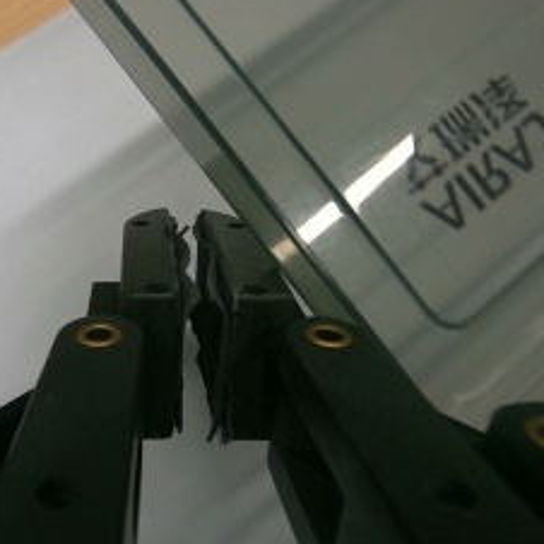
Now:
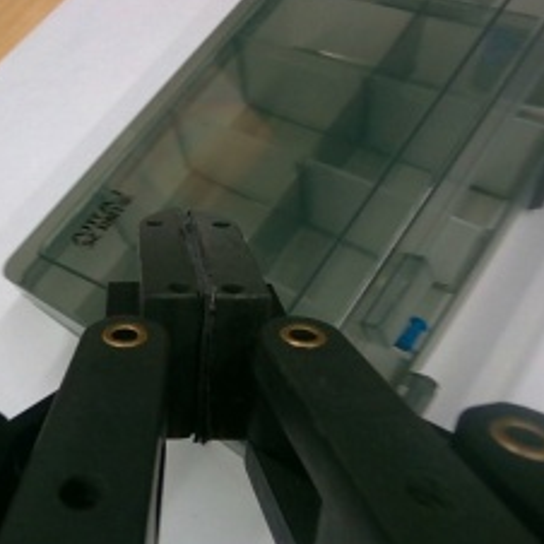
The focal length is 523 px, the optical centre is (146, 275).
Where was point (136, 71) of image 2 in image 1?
out of view
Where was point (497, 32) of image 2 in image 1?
out of view
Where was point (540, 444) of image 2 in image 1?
on the gripper
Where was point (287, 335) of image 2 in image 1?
on the gripper
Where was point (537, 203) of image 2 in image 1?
out of view
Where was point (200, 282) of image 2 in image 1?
on the gripper
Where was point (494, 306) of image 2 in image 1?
out of view
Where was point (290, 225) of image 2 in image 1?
out of view
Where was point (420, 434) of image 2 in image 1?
on the gripper
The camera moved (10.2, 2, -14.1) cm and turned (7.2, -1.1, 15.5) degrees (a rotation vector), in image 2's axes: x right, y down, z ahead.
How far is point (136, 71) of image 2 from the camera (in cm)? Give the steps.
In image 1: out of view, so can't triangulate
Depth by eye ≈ 30.4 cm
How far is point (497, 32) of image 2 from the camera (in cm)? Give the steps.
In image 1: out of view, so can't triangulate
Depth by eye ≈ 19.9 cm
